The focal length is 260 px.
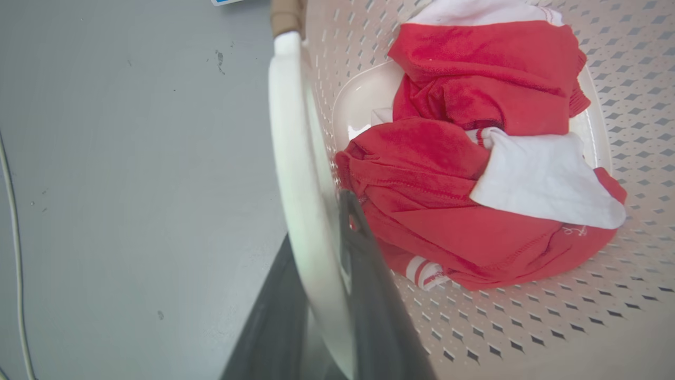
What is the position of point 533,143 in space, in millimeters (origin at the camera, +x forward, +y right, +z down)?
(187, 146, -28)

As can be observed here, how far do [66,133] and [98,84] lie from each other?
0.100m

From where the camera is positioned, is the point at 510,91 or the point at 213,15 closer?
the point at 510,91

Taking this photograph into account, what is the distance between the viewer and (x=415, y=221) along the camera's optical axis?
20.8 centimetres

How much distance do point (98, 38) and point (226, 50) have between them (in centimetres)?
23.6

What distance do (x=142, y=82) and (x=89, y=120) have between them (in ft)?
0.366

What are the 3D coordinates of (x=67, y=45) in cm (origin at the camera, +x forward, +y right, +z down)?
(43.1, -47.6, -24.3)

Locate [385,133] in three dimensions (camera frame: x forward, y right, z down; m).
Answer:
(0.219, 0.042, -0.041)

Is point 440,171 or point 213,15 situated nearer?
point 440,171

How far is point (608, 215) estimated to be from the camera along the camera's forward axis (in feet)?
0.615

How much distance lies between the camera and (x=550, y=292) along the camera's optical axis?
0.199 m

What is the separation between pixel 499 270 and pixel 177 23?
0.571 meters

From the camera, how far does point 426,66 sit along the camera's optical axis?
20.7 centimetres

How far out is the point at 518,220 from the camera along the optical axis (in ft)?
0.629

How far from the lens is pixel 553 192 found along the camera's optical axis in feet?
0.625

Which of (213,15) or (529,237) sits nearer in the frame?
(529,237)

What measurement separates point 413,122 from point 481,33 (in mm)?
86

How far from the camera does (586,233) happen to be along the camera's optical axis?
0.194 m

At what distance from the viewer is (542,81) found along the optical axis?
0.188 m

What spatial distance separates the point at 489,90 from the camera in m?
0.192

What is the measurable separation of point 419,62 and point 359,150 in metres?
0.087
